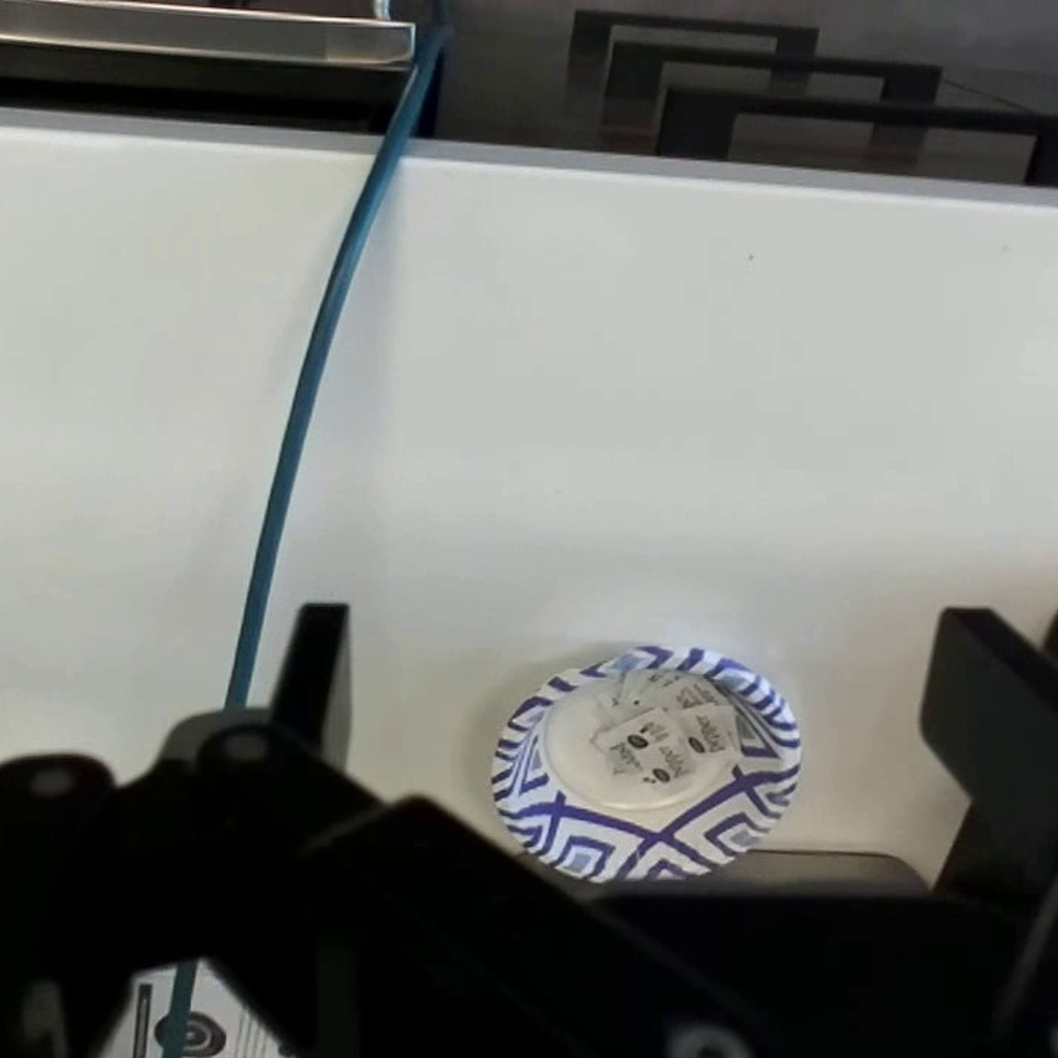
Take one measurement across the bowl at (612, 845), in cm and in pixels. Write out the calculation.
Physical span ≈ 14.8 cm
Edges: (492, 772), (800, 753)
Apparent span = √((800 - 492)² + (772 - 753)²) = 309 px
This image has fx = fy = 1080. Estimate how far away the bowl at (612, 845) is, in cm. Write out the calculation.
Distance = focal length · physical span / apparent span = 1080 · 14.8 / 309 = 51.7 cm
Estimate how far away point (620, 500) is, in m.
0.49
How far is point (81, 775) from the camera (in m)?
0.11
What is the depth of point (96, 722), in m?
0.57
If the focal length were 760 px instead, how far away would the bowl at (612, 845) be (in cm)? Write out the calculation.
Distance = focal length · physical span / apparent span = 760 · 14.8 / 309 = 36.4 cm
